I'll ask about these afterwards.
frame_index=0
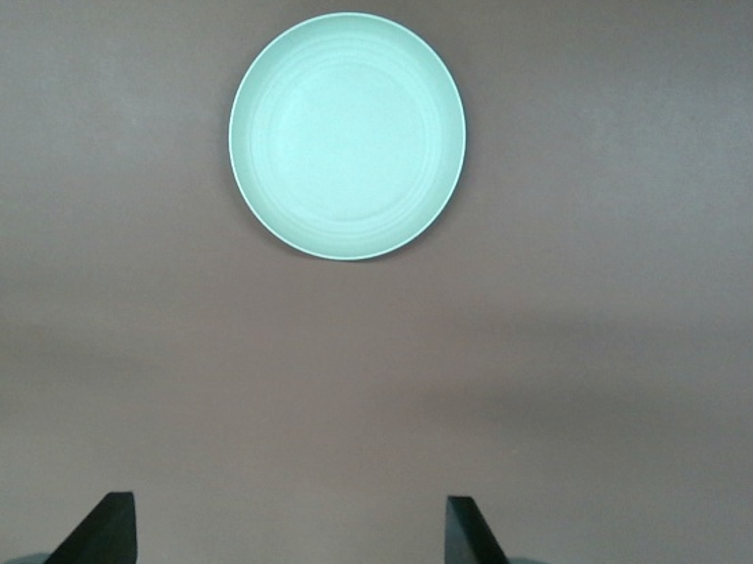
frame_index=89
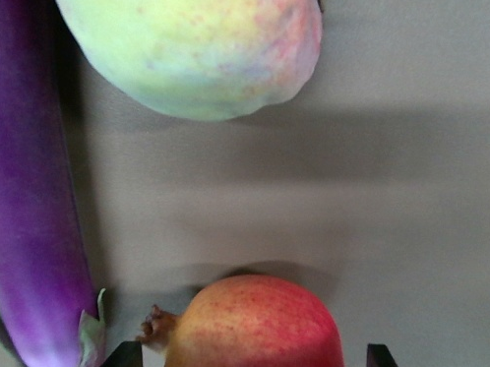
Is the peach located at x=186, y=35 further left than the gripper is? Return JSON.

{"answer": true}

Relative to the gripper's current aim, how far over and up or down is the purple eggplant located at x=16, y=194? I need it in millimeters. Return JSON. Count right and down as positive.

{"right_mm": -81, "down_mm": -70}

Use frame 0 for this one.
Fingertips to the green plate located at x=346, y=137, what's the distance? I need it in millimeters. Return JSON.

{"answer_mm": 434}

